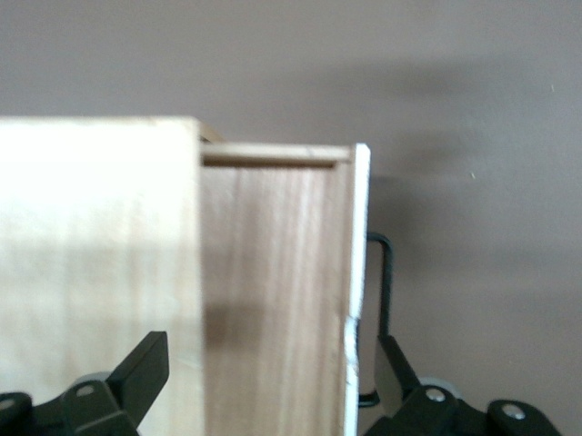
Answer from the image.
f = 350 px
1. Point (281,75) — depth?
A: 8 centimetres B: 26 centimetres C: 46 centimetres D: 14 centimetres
C
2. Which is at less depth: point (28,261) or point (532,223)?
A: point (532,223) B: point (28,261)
B
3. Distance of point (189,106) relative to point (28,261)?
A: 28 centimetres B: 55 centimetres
A
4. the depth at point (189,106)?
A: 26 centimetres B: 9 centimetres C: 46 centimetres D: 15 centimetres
C
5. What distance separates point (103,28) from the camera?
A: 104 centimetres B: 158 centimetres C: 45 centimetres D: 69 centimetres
C
